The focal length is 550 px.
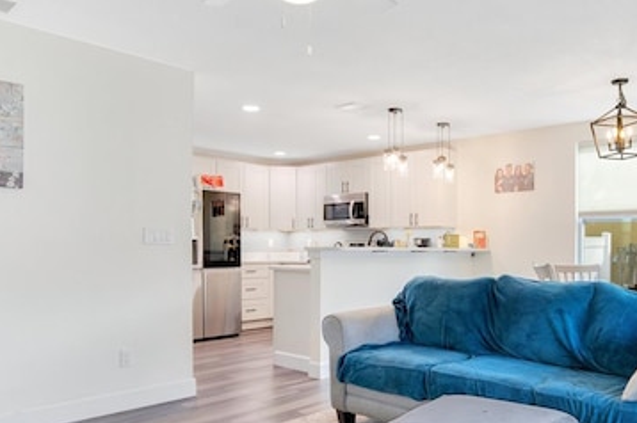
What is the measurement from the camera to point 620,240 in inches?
211

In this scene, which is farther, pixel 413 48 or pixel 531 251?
pixel 531 251

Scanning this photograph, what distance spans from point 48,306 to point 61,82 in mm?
1447

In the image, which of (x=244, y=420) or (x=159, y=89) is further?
(x=159, y=89)

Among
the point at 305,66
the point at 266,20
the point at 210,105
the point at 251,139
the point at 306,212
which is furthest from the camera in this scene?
the point at 306,212

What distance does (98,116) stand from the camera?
13.2ft

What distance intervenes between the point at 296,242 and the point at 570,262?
461 cm

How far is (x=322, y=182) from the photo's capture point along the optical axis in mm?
8367

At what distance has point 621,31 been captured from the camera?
3.23 m

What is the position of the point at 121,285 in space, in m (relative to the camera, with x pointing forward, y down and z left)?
(4.03, 0.53, 1.35)

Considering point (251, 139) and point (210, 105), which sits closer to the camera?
point (210, 105)

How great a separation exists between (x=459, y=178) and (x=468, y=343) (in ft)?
12.1

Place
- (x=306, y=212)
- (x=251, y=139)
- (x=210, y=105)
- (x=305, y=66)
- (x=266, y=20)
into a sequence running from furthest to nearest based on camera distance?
(x=306, y=212)
(x=251, y=139)
(x=210, y=105)
(x=305, y=66)
(x=266, y=20)

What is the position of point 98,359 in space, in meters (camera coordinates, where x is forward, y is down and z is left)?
(3.89, 1.02, 1.46)

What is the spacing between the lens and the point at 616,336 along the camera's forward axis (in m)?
2.69

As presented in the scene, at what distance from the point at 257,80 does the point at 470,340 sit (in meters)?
2.69

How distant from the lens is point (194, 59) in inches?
164

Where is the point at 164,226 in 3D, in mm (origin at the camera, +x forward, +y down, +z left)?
(4248, 126, 1111)

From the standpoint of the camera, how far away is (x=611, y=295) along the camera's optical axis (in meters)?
2.85

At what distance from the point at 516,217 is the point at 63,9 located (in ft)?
15.6

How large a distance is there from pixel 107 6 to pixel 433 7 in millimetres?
1820

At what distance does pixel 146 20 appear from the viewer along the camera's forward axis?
11.5 feet

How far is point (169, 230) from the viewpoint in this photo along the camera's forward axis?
427cm
